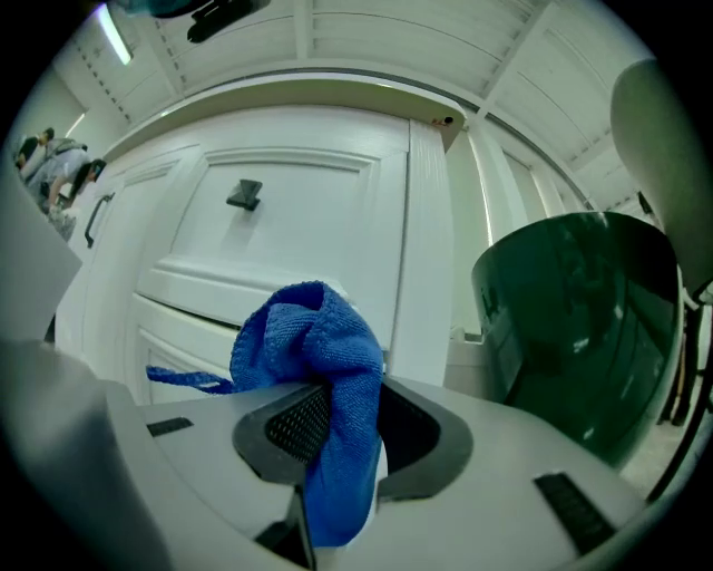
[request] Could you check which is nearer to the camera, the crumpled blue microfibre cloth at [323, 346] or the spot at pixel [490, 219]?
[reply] The crumpled blue microfibre cloth at [323, 346].
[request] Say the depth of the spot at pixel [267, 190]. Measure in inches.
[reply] Approx. 5.8 inches.
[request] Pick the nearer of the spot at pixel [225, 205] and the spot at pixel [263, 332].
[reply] The spot at pixel [263, 332].
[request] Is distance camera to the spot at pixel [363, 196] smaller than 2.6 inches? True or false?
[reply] False.
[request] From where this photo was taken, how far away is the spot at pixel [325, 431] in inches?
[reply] Approx. 3.3 inches.
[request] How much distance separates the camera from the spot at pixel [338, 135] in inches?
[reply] Approx. 6.3 inches.
